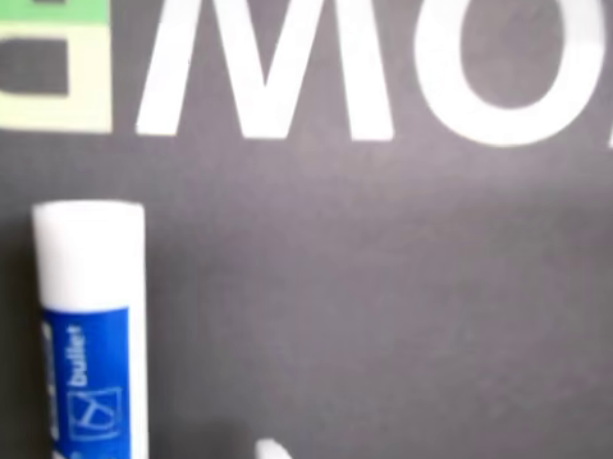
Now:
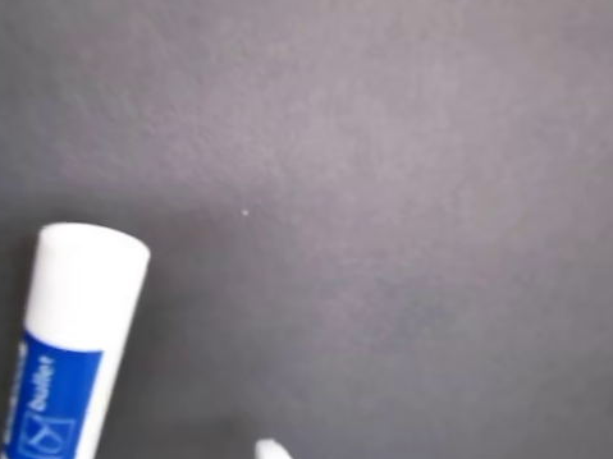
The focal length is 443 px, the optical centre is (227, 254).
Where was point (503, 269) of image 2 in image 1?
[365, 456]
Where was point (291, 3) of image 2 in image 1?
[203, 224]
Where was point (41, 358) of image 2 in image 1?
moved
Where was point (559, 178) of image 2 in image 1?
[414, 388]
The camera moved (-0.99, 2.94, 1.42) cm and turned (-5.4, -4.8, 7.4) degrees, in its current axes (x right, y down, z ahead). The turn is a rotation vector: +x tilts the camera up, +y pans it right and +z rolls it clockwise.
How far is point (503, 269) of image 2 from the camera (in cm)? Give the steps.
Same point in image 1: (365, 456)
Lens distortion: small
Corrected for the turn = (365, 456) rotated by (5.4, 4.8, -7.4) degrees = (423, 392)
Parallax in y = 392 - 269 = 123 px
Pixels from centre = 392 - 254 = 138 px
Depth = (focal length * move down - pixels from centre * move ahead) / parallax = (443 * 2.94 - 138 * 1.42) / 123 = (1302.42 - 195.96) / 123 = 1106.46 / 123 = 9.0 cm
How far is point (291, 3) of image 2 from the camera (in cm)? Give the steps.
Same point in image 1: (203, 224)
Lens distortion: small
Corrected for the turn = (203, 224) rotated by (5.4, 4.8, -7.4) degrees = (234, 183)
Parallax in y = 183 - 3 = 180 px
Pixels from centre = 183 - 254 = -71 px
Depth = (focal length * move down - pixels from centre * move ahead) / parallax = (443 * 2.94 - (-71) * 1.42) / 180 = (1302.42 - (-100.82)) / 180 = 1403.24 / 180 = 7.8 cm
